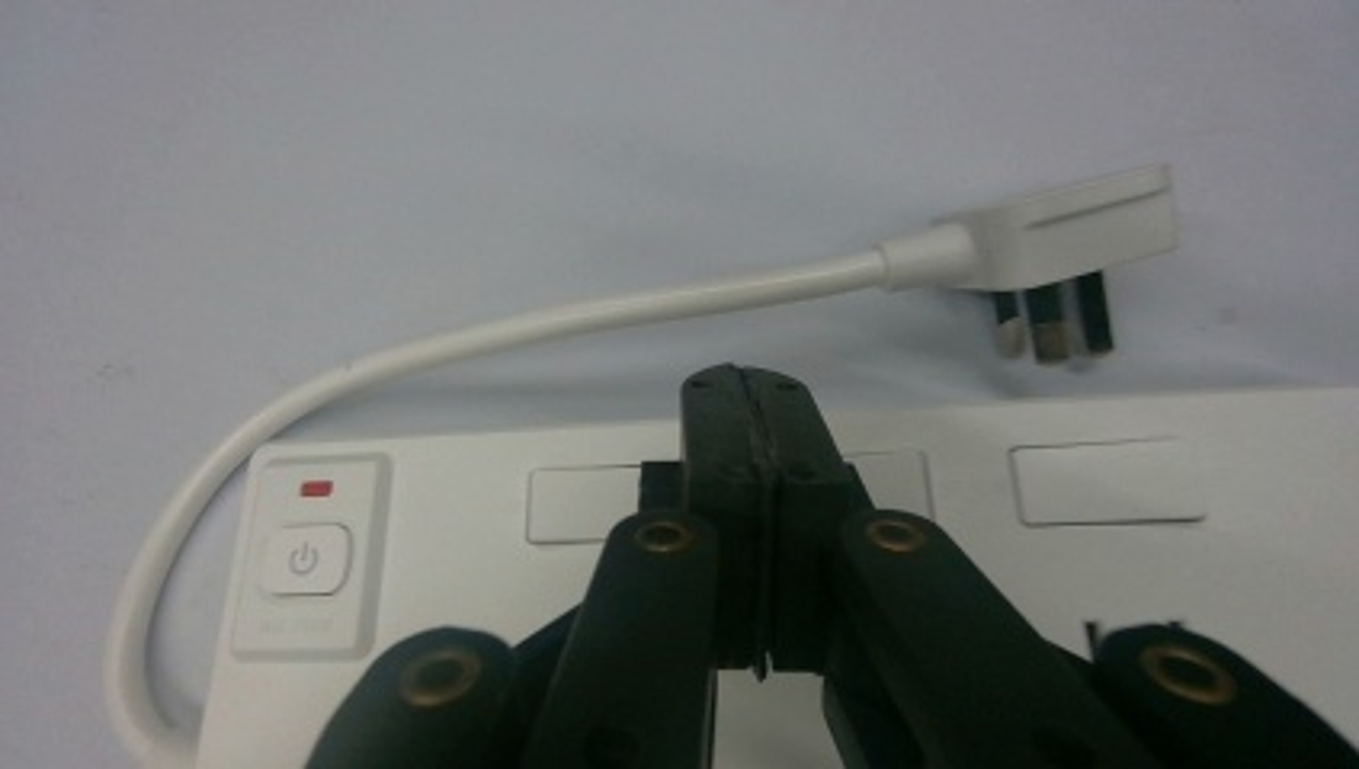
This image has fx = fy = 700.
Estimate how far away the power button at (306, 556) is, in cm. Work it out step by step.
Real size ≈ 1.3 cm
Edge pixels: (306, 527), (306, 594)
Size in the image = 594 - 527 = 67 px
Distance = focal length * real size / size in the image = 700 * 1.3 / 67 = 13.6 cm
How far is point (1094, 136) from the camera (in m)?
0.167
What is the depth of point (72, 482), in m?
0.179
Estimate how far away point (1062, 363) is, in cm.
13.7
